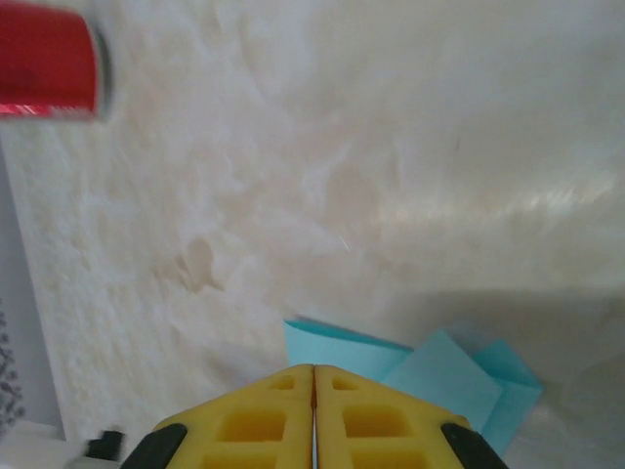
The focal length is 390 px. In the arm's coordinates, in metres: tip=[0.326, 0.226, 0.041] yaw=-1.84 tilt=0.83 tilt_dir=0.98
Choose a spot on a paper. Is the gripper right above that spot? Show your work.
Paper: pixel (313, 342)
Spot straight below the gripper: (392, 339)
Gap right in the image ≈ -0.031 m
Gap up in the image ≈ -0.012 m
Image right, in the arm's axes = (cos(yaw), sin(yaw)) = (cos(-1.84), sin(-1.84)) = (-0.266, -0.964)
Image up, in the arm's axes = (-sin(yaw), cos(yaw)) = (0.964, -0.266)
Move = gap right × image right + gap up × image up = -0.031 × (-0.266, -0.964) + (-0.012) × (0.964, -0.266) = (-0.003, 0.033) m
Target = tip + move = (0.326, 0.226) + (-0.003, 0.033) = (0.323, 0.259) m
Distance to move = √((-0.003)² + 0.033²) = 0.033 m
Lined up (within 0.02 m)? 0.033 ≥ 0.02, so no
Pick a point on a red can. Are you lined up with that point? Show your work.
Red can: pixel (55, 70)
Spot straight below the gripper: (392, 339)
Gap right in the image ≈ -0.196 m
Gap up in the image ≈ 0.099 m
Image right, in the arm's axes = (cos(yaw), sin(yaw)) = (cos(-1.84), sin(-1.84)) = (-0.266, -0.964)
Image up, in the arm's axes = (-sin(yaw), cos(yaw)) = (0.964, -0.266)
Move = gap right × image right + gap up × image up = -0.196 × (-0.266, -0.964) + 0.099 × (0.964, -0.266) = (0.148, 0.163) m
Target = tip + move = (0.326, 0.226) + (0.148, 0.163) = (0.474, 0.389) m
Distance to move = √(0.148² + 0.163²) = 0.220 m
Lined up (within 0.02 m)? 0.220 ≥ 0.02, so no
